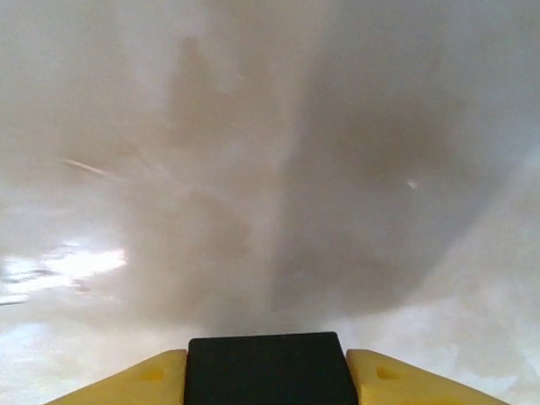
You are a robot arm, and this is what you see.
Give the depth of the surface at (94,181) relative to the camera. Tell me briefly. The camera sees the surface at (94,181) at a depth of 0.087 m.
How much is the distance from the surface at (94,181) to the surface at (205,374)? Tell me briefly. The distance from the surface at (94,181) to the surface at (205,374) is 0.042 m.
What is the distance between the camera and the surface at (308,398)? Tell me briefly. From where the picture was taken, the surface at (308,398) is about 0.075 m away.
